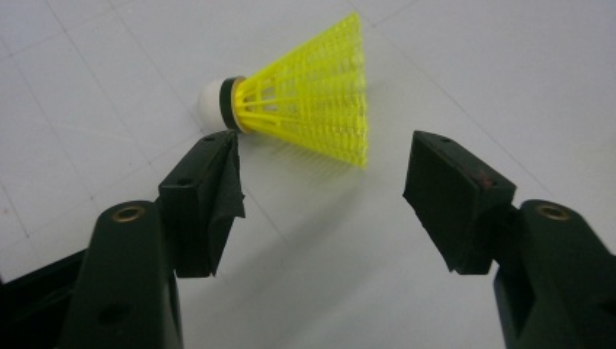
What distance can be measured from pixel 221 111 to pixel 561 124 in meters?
0.183

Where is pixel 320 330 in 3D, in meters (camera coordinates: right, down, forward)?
(0.005, 0.066, 0.133)

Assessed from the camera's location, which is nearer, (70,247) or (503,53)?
(70,247)

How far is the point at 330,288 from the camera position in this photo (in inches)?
5.47

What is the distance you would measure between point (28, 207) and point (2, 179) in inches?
0.81

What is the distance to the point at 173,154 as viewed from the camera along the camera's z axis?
158 mm

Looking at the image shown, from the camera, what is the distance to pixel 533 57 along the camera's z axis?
0.190m

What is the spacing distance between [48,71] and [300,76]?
0.148 meters

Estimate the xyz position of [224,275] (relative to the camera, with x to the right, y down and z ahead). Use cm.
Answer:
(-3.7, 4.4, 13.9)

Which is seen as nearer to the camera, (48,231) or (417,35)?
(48,231)

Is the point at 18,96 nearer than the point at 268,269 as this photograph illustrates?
No

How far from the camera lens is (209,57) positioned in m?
0.180

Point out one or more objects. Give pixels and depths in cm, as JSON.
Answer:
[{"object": "shuttlecock", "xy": [305, 93], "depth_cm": 12.2}]

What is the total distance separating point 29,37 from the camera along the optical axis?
7.05 inches

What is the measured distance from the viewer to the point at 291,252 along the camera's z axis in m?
0.144

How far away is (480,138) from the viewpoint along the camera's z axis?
0.169 meters

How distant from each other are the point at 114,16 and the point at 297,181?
0.494 feet

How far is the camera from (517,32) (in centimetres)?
19.7
